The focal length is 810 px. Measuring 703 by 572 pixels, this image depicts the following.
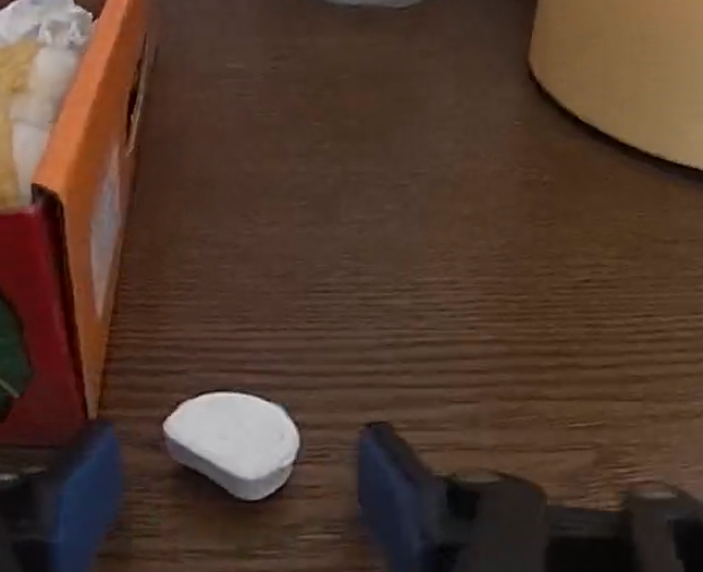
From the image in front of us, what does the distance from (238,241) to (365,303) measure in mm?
44

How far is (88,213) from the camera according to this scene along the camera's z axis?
6.41 inches

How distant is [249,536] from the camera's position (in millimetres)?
166

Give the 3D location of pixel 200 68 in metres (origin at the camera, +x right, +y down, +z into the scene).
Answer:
(-0.061, -0.090, 0.323)

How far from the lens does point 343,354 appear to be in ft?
0.685

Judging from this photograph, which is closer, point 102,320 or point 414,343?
point 102,320

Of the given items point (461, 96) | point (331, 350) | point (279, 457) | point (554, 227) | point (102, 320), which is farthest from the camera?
point (461, 96)

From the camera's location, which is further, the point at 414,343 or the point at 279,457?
the point at 414,343

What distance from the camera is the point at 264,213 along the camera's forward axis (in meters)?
0.251

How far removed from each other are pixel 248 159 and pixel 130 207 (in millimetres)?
47

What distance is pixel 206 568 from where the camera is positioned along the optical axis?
0.522ft

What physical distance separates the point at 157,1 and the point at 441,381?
0.870 ft

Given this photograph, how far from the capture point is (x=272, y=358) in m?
0.206

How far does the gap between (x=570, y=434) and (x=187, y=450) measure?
0.093m

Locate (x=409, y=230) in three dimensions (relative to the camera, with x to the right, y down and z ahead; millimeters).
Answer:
(18, -17, 249)

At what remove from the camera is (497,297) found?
22.9 cm

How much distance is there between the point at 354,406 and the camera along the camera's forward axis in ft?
0.642

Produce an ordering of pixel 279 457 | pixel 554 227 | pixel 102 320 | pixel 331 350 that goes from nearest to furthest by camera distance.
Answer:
pixel 279 457 → pixel 102 320 → pixel 331 350 → pixel 554 227

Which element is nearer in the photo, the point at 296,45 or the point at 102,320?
the point at 102,320

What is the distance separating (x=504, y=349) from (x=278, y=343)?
0.198 ft

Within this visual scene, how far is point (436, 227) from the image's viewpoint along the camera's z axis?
25.2 centimetres

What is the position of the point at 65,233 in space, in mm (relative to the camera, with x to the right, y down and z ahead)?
(-51, -9, 140)

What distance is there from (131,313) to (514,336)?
10.4 centimetres
